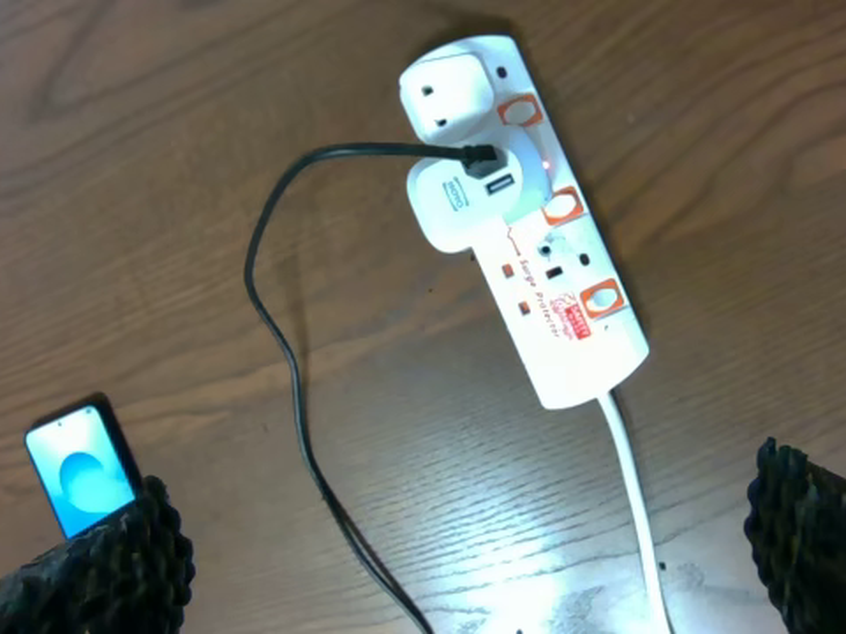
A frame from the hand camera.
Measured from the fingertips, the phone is 0.41 meters away.
